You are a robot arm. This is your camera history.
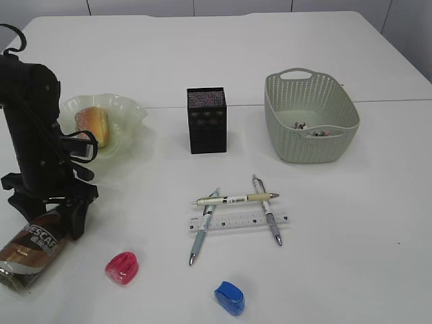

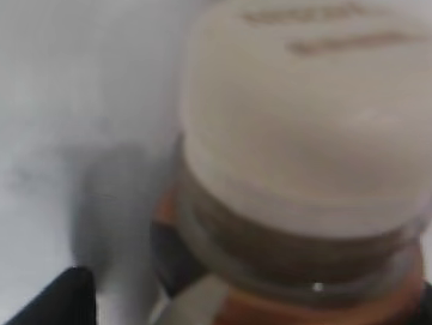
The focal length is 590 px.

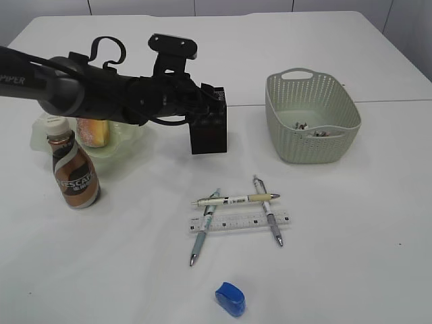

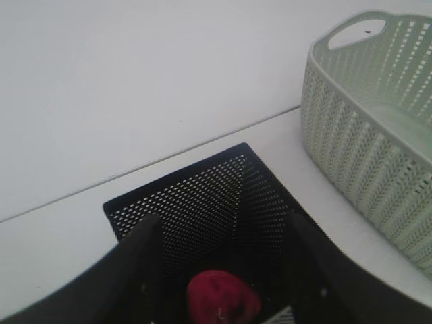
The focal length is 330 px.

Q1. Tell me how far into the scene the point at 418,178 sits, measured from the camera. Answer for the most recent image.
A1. Approximately 19.0 centimetres

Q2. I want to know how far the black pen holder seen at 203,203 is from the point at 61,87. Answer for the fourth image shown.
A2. Approximately 25.7 centimetres

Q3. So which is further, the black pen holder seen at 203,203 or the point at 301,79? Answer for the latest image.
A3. The point at 301,79

